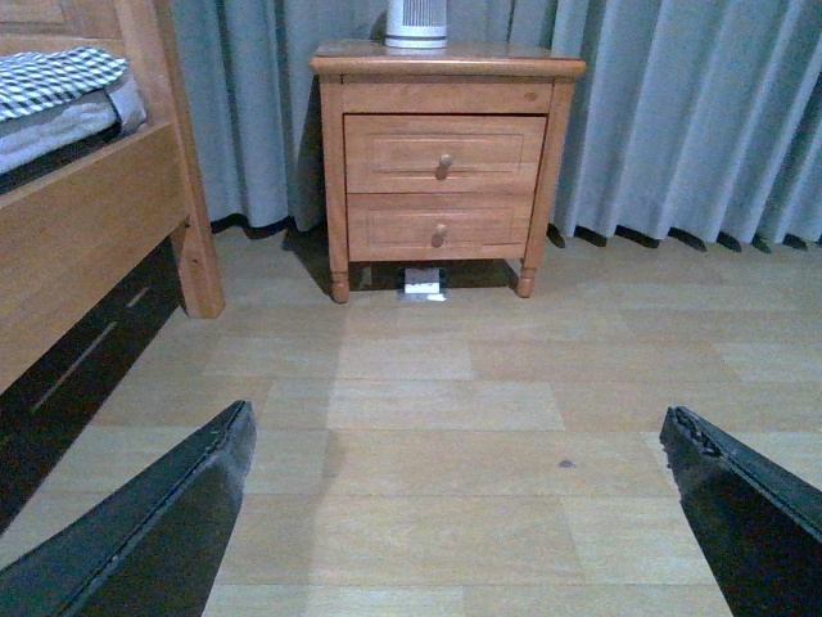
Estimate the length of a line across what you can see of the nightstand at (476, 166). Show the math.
Physical size ~ 44.8 cm
Endpoints: (325, 172), (559, 164)
Apparent size = sqrt((559 - 325)**2 + (172 - 164)**2) = 234 px
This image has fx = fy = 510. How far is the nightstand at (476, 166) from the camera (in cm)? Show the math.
Distance = focal length * physical size / apparent size = 510 * 44.8 / 234 = 97.6 cm
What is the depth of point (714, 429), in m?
0.089
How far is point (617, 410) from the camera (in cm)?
87.4
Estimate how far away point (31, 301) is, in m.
0.559
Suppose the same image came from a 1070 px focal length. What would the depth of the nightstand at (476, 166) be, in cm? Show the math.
Distance = focal length * physical size / apparent size = 1070 * 44.8 / 234 = 204.9 cm
